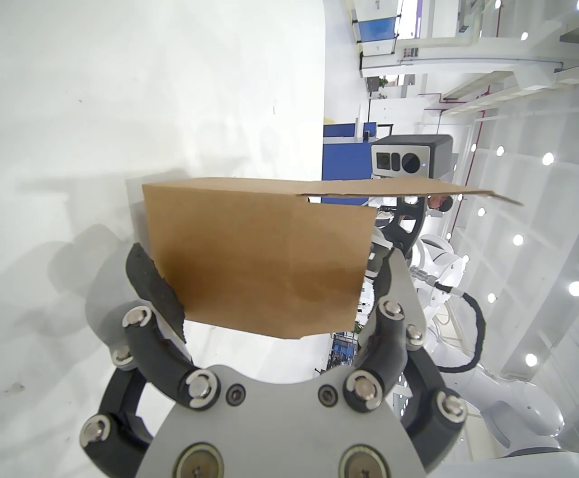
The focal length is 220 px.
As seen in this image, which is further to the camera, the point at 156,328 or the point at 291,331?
the point at 291,331

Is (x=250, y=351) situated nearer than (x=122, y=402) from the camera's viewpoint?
No

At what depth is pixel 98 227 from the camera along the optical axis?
104 millimetres

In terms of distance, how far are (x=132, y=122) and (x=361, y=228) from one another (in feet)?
0.440

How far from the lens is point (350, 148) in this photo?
1002mm

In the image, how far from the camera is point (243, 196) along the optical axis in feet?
0.338

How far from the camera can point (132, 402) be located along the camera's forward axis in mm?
72

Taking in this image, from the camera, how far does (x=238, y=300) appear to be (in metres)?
0.122

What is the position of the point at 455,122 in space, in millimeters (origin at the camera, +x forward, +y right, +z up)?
(5576, 4717, 3333)

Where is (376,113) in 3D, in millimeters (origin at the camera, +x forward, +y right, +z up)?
(6030, 2701, 3740)

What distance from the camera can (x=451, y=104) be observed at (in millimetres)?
5530

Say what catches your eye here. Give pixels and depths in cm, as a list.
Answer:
- white table (135,89): 11.2 cm
- carton (262,257): 11.0 cm

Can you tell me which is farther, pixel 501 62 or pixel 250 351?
pixel 501 62

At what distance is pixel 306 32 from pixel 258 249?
1.357 ft

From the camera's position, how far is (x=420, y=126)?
586.9cm

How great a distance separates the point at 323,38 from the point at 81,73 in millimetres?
507

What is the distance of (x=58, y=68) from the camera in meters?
0.078

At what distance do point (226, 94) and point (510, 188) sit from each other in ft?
22.473
